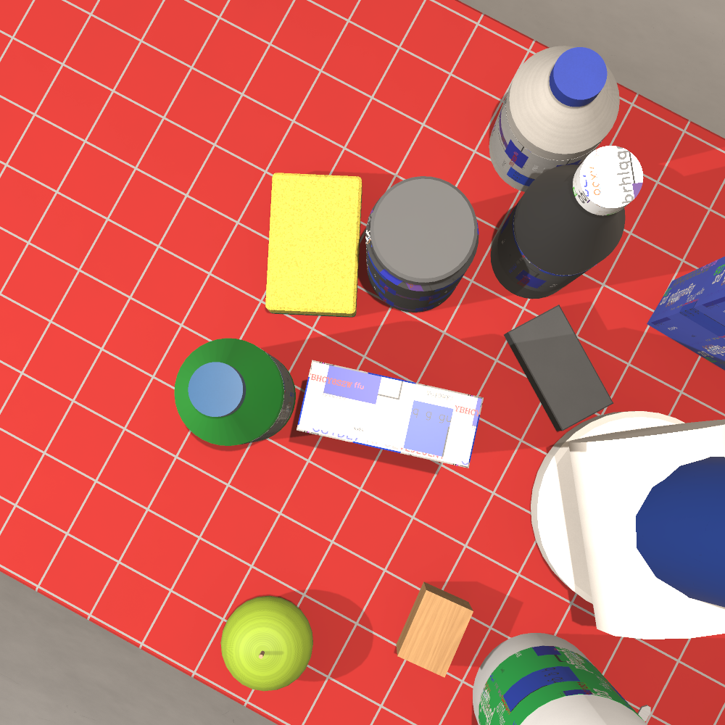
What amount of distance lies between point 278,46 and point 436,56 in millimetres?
113

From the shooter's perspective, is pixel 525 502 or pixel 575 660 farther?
pixel 525 502

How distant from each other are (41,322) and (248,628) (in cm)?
25.9

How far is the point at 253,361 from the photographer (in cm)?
58.0

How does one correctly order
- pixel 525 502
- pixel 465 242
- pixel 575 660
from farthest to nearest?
pixel 525 502 → pixel 575 660 → pixel 465 242

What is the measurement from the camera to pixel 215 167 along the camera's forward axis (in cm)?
71.0

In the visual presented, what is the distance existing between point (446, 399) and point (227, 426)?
0.13 meters

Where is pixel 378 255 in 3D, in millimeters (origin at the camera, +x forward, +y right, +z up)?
(565, 9, 60)

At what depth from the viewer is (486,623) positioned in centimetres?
68.9

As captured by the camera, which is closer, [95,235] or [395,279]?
[395,279]

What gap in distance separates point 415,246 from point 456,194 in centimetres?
3.8

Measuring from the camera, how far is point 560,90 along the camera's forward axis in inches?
21.93

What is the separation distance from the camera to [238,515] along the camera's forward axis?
695 millimetres

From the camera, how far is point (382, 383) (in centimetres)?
52.3

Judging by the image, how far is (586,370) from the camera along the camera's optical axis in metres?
0.68

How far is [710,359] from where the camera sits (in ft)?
2.27

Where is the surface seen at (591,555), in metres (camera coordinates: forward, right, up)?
(0.588, 0.135, -0.114)
